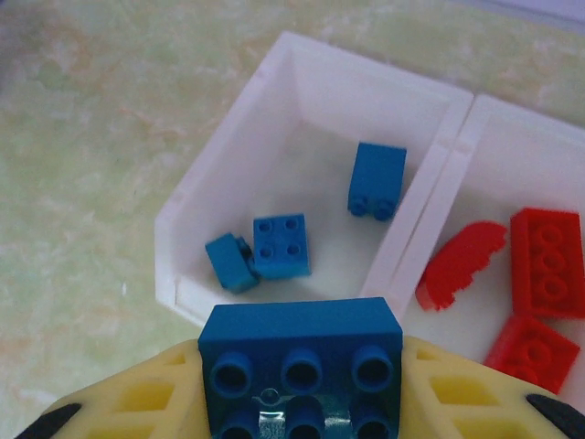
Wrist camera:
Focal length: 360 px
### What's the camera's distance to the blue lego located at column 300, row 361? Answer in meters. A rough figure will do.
0.08 m

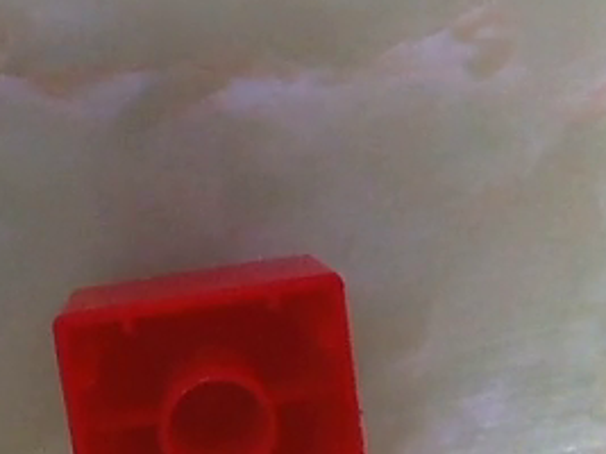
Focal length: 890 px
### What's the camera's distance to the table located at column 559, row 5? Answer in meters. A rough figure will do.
0.12 m

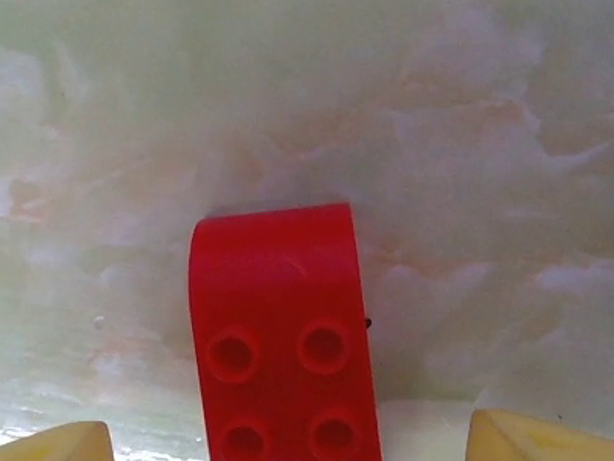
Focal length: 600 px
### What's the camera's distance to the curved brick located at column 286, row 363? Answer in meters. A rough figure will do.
0.11 m

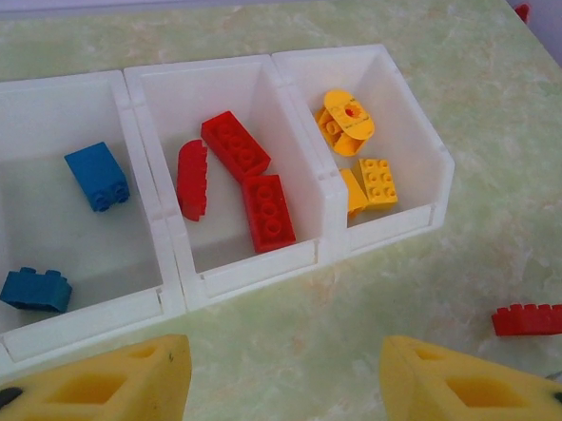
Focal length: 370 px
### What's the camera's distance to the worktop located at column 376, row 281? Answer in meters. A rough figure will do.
0.34 m

